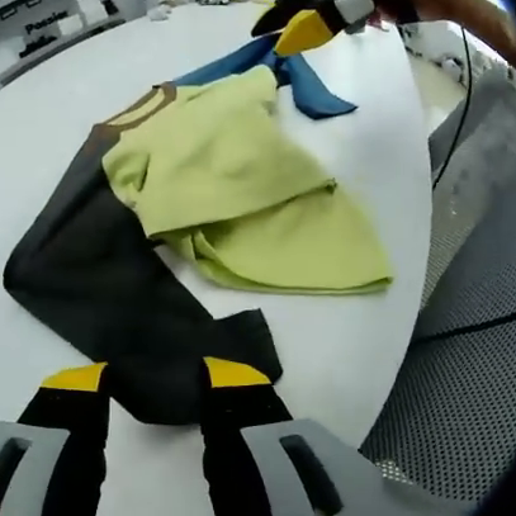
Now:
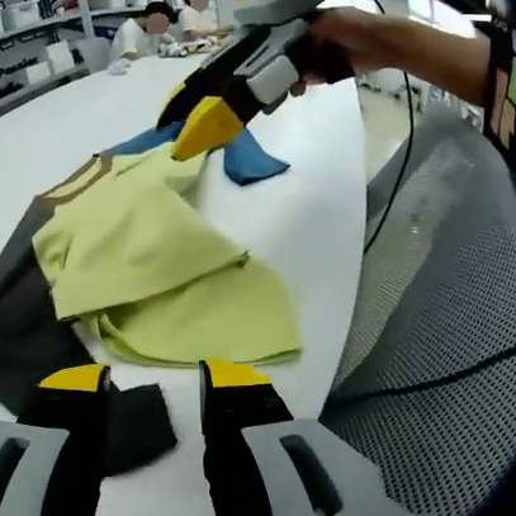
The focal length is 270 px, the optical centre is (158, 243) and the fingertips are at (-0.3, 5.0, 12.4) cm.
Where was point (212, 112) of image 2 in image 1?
[309, 20]
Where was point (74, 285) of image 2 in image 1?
[161, 201]
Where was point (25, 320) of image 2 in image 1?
[99, 242]
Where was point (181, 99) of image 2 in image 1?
[274, 14]
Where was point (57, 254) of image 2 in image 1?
[132, 175]
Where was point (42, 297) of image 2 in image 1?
[121, 216]
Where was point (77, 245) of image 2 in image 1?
[158, 162]
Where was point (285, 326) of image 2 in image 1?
[374, 255]
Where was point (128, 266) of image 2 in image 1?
[224, 180]
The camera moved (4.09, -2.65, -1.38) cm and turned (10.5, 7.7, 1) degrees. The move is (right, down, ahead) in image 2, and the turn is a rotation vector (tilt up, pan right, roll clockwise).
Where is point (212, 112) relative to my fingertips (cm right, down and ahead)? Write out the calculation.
Same point in image 1: (309, 20)
Lens distortion: too large to triangulate
Estimated depth ≈ 14.3 cm
Right of the camera ≈ 3.2 cm
Down from the camera ≈ -7.7 cm
From the fingertips = (right, down, depth) - fingertips = (3.2, -7.7, 14.3) - (-0.3, 5.0, 12.4) = (3.5, -12.7, 1.9) cm
Between the fingers? no
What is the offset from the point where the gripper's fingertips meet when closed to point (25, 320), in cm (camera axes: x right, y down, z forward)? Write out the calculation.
Same point in image 1: (99, 242)
Lens distortion: too large to triangulate
Estimated depth ≈ 20.5 cm
Right of the camera ≈ -11.4 cm
Down from the camera ≈ 6.6 cm
From the fingertips = (right, down, depth) - fingertips = (-11.4, 6.6, 20.5) - (-0.3, 5.0, 12.4) = (-11.1, 1.6, 8.1) cm
Between the fingers? no
